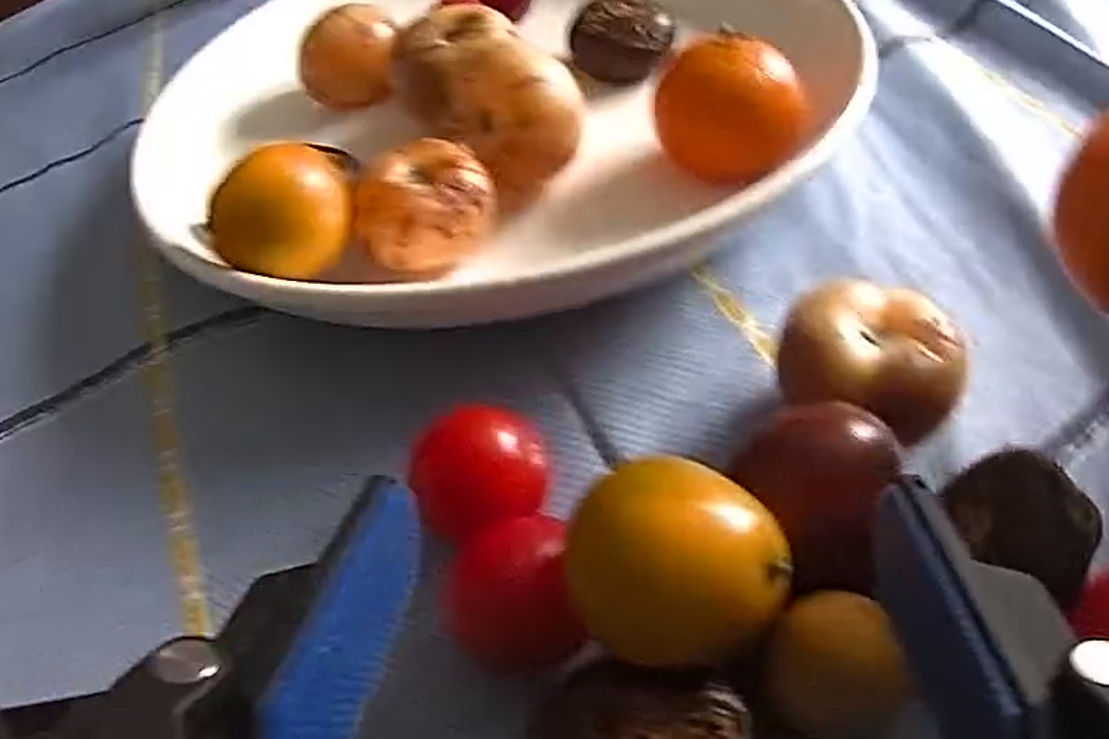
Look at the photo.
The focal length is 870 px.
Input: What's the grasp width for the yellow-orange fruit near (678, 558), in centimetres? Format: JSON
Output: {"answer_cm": 3.8}
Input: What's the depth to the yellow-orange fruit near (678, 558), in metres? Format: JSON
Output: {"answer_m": 0.131}
